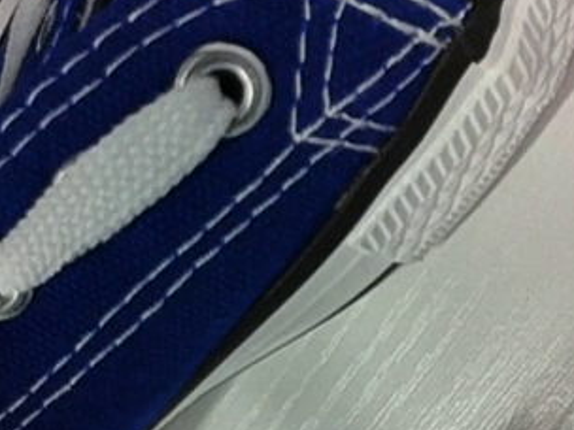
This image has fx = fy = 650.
depth from camera for the point at column 354, row 387
=> ~10.4 cm
What's the difference between how far the point at column 505, row 314 is and how far the point at column 272, row 114 is from the camera?
=> ~2.6 cm
The point at column 38, row 342 is less than 3 cm from camera, true? Answer yes or no.
=> No
Give me the depth of the point at column 163, row 376.
=> ~8.1 cm
